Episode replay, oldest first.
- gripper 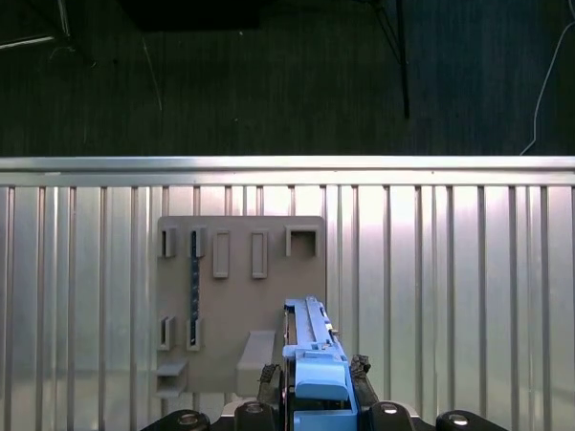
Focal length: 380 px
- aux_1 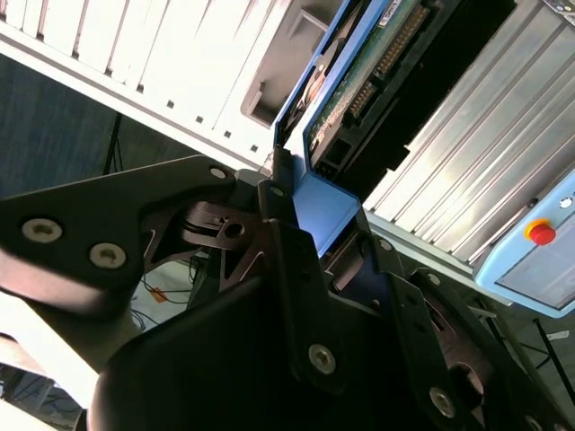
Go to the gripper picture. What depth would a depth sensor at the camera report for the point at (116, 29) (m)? 1.34 metres
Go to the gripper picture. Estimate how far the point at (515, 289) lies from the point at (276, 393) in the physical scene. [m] 0.45 metres
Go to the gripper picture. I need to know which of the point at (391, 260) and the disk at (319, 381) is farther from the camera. The point at (391, 260)
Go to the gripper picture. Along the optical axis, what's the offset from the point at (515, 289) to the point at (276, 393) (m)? -0.34 metres
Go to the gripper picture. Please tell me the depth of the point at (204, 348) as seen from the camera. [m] 0.46 metres
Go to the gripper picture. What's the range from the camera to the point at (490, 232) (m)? 0.47 metres
